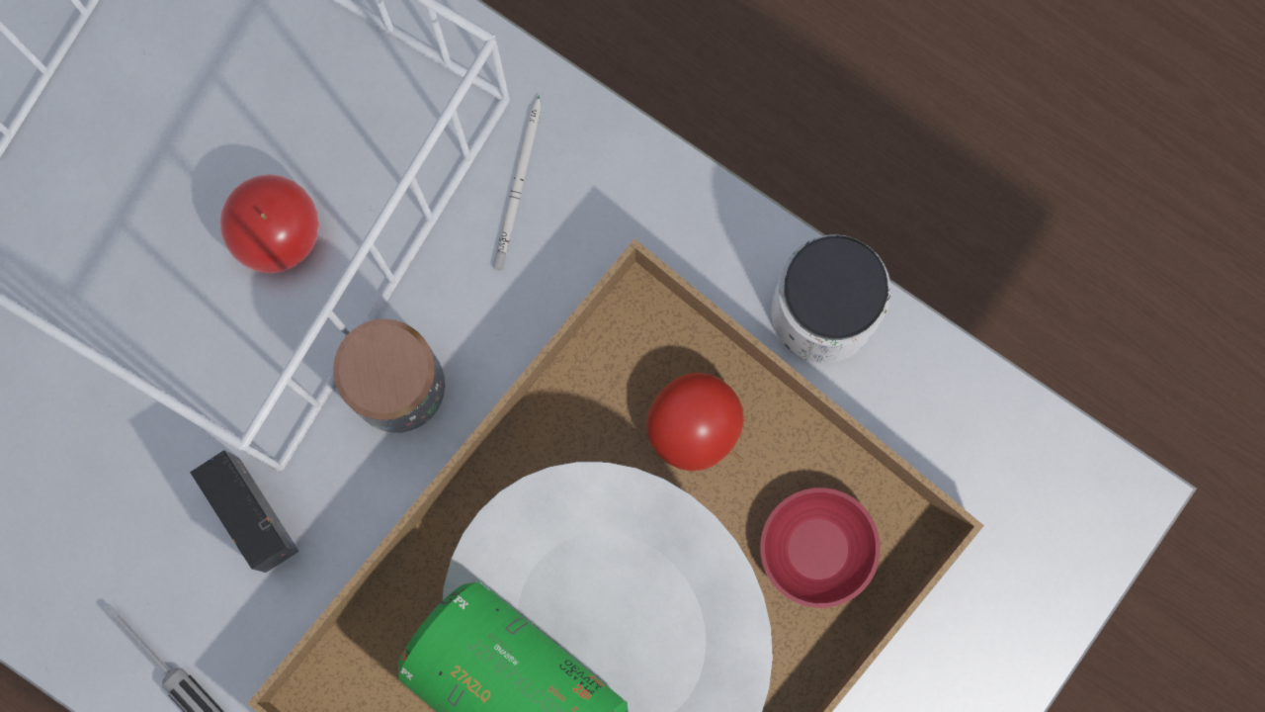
Estimate depth: the plate near <627, 584>.
A. 3.04 meters B. 2.10 meters

B.

From the can near <388, 376>, how far is the plate near <627, 584>?
A. 0.06 meters B. 0.21 meters C. 0.11 meters

B.

At what distance from the camera does the pen near <517, 186> appear?
A. 7.49 meters B. 1.20 meters C. 4.06 meters D. 2.21 meters

D.

Let me know whether the can near <388, 376> is farther from the camera than 3 meters.
A. Yes B. No

B.

From where this photo was taken, how far away is the box near <244, 511>?
A. 2.11 meters B. 1.09 meters

A.

Give the depth of the point at <402, 667> relative to the camera.
A. 5.90 meters B. 3.50 meters C. 2.07 meters

C.

